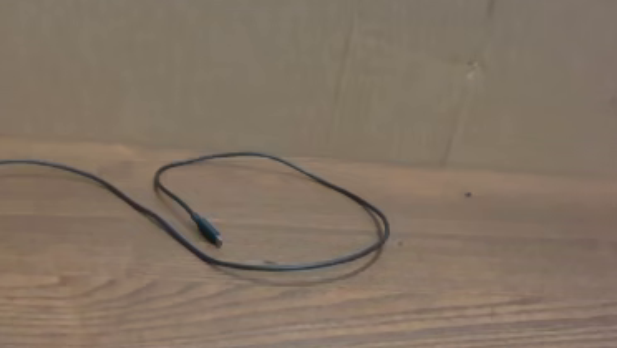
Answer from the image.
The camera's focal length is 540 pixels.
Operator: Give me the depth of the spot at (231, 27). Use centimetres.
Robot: 57.2 cm
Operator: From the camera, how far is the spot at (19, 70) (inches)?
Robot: 21.5 in
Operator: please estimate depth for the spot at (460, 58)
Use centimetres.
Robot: 63.4 cm
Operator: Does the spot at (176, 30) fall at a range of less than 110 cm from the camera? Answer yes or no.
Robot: yes
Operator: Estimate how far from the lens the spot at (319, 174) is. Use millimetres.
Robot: 602 mm
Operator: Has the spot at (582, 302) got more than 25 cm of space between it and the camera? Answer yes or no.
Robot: yes
